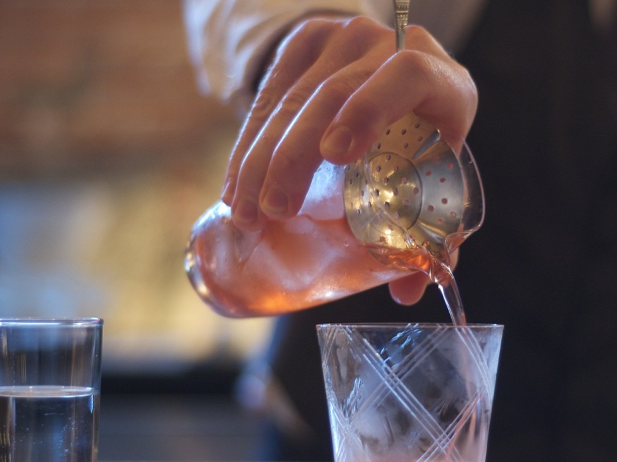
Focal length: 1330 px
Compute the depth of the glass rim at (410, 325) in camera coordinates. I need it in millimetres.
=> 605mm.
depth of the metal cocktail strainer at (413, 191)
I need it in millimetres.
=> 638mm.
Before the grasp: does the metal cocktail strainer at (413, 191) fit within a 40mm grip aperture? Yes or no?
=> No.
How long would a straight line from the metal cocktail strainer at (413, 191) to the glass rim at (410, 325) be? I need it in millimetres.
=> 71mm.
